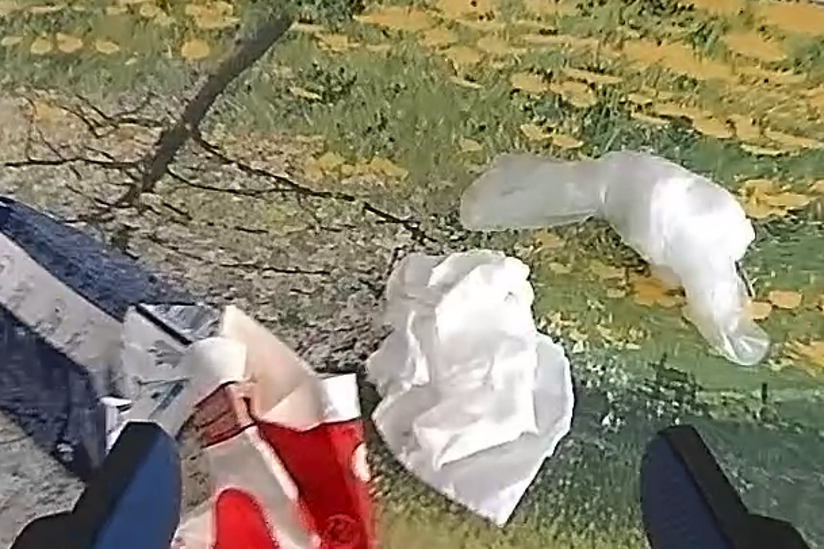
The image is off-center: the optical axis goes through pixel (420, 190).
Relative to the camera, what is the 3D location of the white tissue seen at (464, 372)? Give three values in centimetres along the axes x right, y down, z forward.
=> 1.5, 3.9, 21.8
